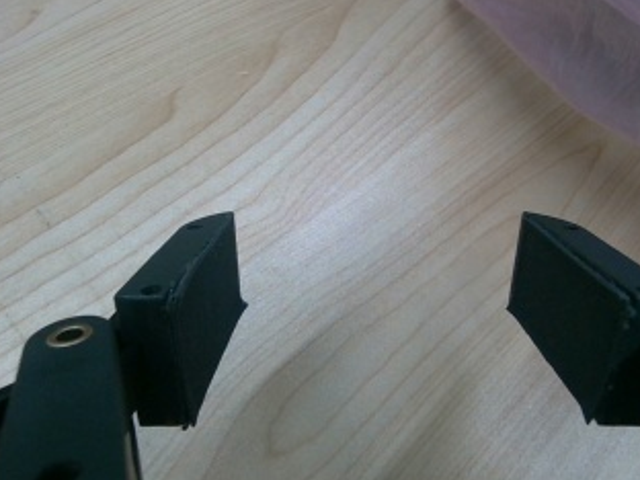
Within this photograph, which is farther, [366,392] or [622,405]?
[366,392]

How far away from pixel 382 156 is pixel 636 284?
0.333 feet

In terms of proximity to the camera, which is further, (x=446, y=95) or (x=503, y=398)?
(x=446, y=95)

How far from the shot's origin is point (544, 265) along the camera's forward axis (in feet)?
0.293

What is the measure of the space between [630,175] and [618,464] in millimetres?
98

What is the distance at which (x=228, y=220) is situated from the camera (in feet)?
0.324

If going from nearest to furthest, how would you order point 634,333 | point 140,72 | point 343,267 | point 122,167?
point 634,333 → point 343,267 → point 122,167 → point 140,72

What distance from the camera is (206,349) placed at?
85 millimetres

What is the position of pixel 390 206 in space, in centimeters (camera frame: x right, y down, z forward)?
(2.4, -1.1, 14.7)

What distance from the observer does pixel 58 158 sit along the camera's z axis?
0.164 metres

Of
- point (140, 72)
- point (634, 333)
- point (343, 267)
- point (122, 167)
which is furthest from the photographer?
point (140, 72)

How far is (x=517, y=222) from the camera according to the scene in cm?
14.2

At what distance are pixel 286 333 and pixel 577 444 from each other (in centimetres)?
7.9

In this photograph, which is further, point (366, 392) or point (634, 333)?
point (366, 392)

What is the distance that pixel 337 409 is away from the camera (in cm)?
11.4

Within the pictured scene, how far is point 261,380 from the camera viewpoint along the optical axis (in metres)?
0.119

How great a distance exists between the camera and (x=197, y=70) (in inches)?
7.42

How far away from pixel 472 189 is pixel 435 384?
6.8 cm

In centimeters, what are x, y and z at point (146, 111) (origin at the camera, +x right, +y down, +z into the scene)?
(-6.7, -5.0, 17.6)

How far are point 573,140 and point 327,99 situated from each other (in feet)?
0.311

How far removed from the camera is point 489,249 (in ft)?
0.450

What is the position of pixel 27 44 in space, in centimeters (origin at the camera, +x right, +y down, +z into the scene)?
(-12.9, -8.6, 20.1)

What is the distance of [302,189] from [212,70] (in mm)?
76
